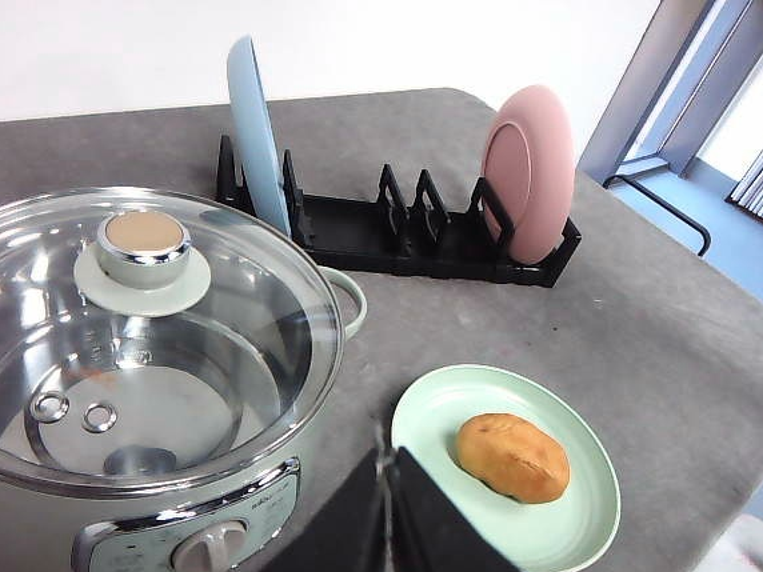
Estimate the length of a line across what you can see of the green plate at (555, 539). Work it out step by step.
Actual span ≈ 20.5 cm
Opposite edges: (430, 373), (604, 551)
Span in pixels = √((604 − 430)² + (551 − 373)²) = 249 px
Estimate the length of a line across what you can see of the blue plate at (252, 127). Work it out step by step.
Actual span ≈ 3.3 cm
Opposite edges: (236, 143), (272, 135)
Span in pixels = √((272 − 236)² + (143 − 135)²) = 37 px
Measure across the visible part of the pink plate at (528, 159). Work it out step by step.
Actual span ≈ 19.2 cm
Opposite edges: (522, 90), (534, 263)
Span in pixels = √((534 − 522)² + (263 − 90)²) = 173 px
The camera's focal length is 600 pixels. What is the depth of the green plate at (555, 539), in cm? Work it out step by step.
Distance from the camera = focal length × actual span / span in pixels = 600 × 20.5 / 249 = 49.4 cm
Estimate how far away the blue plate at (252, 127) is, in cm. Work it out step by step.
Distance from the camera = focal length × actual span / span in pixels = 600 × 3.3 / 37 = 53.5 cm
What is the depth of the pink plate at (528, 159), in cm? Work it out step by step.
Distance from the camera = focal length × actual span / span in pixels = 600 × 19.2 / 173 = 66.6 cm
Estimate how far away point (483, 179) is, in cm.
74.4
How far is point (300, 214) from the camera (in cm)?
65.6
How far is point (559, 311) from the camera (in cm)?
73.3
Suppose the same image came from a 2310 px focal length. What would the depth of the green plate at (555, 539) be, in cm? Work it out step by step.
Distance from the camera = focal length × actual span / span in pixels = 2310 × 20.5 / 249 = 190.2 cm
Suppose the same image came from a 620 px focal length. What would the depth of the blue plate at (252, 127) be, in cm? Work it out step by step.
Distance from the camera = focal length × actual span / span in pixels = 620 × 3.3 / 37 = 55.3 cm
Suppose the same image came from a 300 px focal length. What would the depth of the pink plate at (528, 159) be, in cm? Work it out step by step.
Distance from the camera = focal length × actual span / span in pixels = 300 × 19.2 / 173 = 33.3 cm
